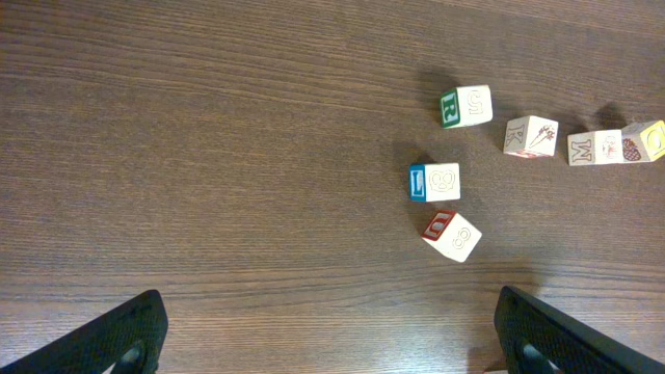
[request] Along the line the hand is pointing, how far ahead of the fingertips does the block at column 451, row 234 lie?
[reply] approx. 16.0 centimetres
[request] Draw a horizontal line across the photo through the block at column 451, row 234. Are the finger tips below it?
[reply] yes
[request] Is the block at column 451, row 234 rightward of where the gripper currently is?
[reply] yes
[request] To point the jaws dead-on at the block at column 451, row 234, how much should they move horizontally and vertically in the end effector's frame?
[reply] right: 9.7 centimetres; down: 8.3 centimetres
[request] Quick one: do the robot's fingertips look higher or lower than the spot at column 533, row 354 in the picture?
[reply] higher
